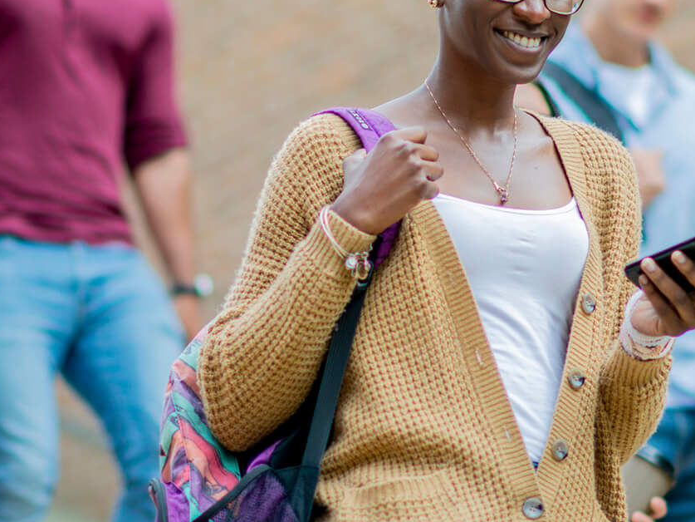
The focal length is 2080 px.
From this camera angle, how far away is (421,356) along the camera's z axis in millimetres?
3126

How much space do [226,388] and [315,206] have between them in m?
0.32

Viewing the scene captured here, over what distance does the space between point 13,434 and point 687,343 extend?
1.68m

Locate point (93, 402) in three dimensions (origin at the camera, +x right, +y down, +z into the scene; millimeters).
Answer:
(-658, 367, 5416)

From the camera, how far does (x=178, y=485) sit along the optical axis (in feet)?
10.1

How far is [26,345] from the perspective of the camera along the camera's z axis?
523 cm

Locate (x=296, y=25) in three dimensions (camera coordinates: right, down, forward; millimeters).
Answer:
(-311, -1447, 12787)

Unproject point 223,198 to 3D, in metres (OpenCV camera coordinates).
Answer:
(-0.79, -0.40, 13.24)

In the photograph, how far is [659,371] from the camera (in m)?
3.26

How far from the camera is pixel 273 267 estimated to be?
3183 mm

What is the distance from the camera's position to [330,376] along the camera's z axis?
3.10m

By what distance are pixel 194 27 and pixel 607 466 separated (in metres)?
10.5

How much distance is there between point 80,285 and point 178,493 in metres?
2.36

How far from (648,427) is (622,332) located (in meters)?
0.16

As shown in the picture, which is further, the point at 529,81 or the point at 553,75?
the point at 553,75

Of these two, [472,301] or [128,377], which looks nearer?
[472,301]

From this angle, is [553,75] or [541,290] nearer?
[541,290]

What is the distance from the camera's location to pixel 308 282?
302 centimetres

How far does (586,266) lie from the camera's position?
3.31 meters

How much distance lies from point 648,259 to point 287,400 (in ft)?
1.88

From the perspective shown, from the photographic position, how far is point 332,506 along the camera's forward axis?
305 centimetres
